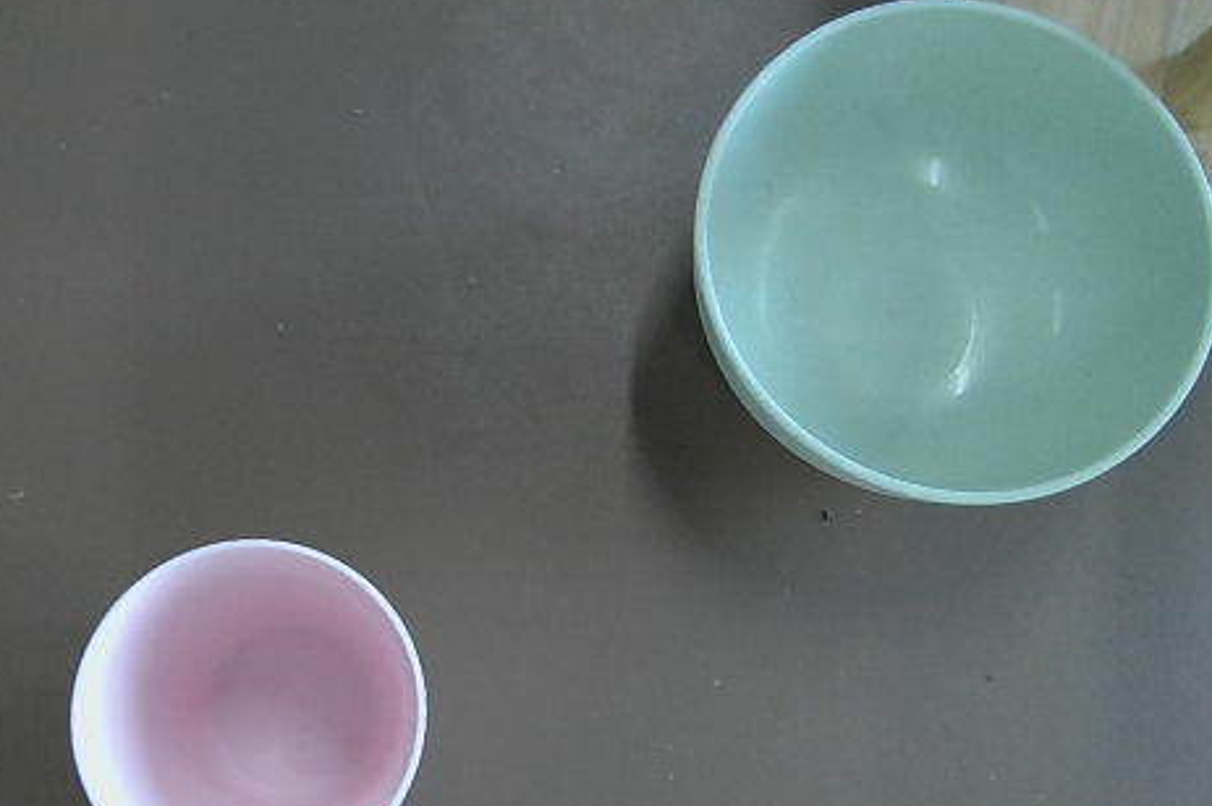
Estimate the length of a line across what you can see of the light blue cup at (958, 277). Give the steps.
Real size ≈ 13.1 cm
Edge pixels: (958, 1), (958, 501)
Size in pixels = 501 − 1 = 500 px
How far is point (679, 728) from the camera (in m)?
0.346
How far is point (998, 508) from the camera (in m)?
0.356
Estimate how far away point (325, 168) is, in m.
0.369
